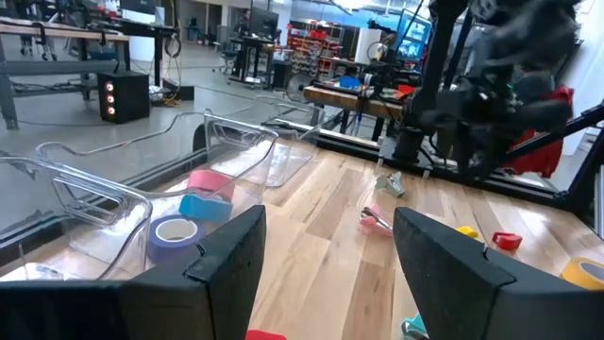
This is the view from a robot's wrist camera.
Side of the pink stapler remover the gripper is on (as seen in the image): left
If the robot picked up the pink stapler remover, it would carry it to the purple tape roll near (176, 231) by moving it to the left in the frame.
direction to move the pink stapler remover to reach the blue tape roll near (202, 208), left or right: left
